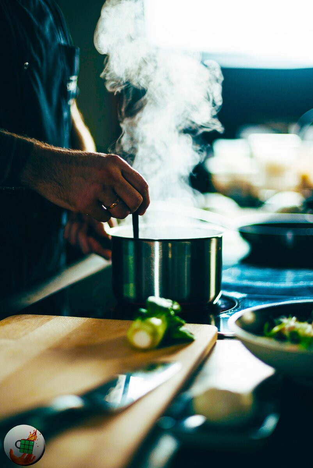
1. Camera distance of the stainless steel saucepan at pixel (167, 264)?
1.078 m
